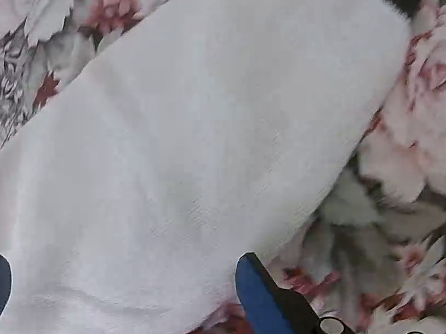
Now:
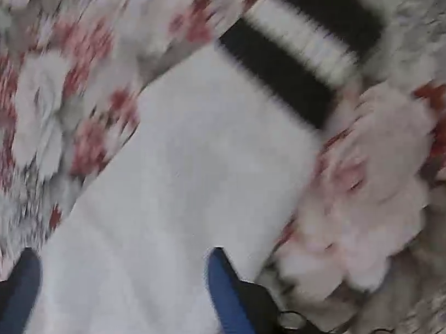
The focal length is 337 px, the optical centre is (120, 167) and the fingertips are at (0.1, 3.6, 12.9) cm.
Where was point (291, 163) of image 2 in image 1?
[383, 46]
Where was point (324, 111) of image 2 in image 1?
[415, 6]
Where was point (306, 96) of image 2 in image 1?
out of view
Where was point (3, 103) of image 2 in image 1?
out of view
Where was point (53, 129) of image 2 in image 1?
out of view
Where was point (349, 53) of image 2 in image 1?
out of view
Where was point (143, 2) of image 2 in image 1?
out of view
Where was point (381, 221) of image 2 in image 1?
out of view
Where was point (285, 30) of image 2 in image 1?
out of view
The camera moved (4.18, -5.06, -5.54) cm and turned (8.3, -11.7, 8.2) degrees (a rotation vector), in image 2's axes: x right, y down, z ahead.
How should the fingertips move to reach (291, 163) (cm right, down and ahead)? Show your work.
In image 1: (383, 46)
Lens distortion: too large to triangulate
Depth by eye ≈ 14.3 cm
Right of the camera ≈ 8.0 cm
Down from the camera ≈ -0.2 cm
Offset = (right, down, depth) - fingertips = (8.0, -0.2, 14.3) - (0.1, 3.6, 12.9) = (7.9, -3.8, 1.4) cm
Would closing now pinch that exact spot? no
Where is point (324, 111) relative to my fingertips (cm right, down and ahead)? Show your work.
In image 1: (415, 6)
Lens distortion: too large to triangulate
Depth by eye ≈ 12.7 cm
Right of the camera ≈ 8.9 cm
Down from the camera ≈ -2.4 cm
Offset = (right, down, depth) - fingertips = (8.9, -2.4, 12.7) - (0.1, 3.6, 12.9) = (8.8, -6.0, -0.2) cm
Would closing now pinch that exact spot? no
